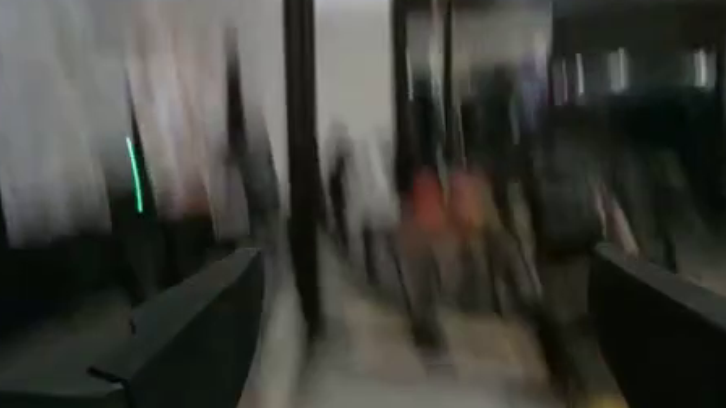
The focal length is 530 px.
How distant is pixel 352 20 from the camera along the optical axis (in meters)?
2.763

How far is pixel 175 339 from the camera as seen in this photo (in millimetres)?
71

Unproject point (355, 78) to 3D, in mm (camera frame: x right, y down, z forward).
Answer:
(-36, -668, 2775)

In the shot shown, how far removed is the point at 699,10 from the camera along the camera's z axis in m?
3.147

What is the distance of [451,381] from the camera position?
0.771m

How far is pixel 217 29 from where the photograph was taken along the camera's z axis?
148.4 centimetres

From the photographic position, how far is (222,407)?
0.288ft

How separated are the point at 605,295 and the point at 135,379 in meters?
0.080

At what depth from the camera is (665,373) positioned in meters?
0.080

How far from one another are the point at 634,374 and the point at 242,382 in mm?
68

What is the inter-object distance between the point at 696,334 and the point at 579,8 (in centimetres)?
363.5

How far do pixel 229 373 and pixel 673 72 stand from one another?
12.444 ft

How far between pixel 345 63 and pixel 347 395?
224.7 cm

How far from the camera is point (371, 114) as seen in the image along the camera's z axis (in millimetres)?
2798

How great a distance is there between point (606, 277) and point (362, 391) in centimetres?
71.9

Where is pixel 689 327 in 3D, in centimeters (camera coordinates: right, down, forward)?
(4.7, 1.8, 7.4)

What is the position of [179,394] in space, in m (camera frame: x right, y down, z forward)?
(-0.025, 0.026, 0.073)

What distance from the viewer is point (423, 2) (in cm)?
305.8
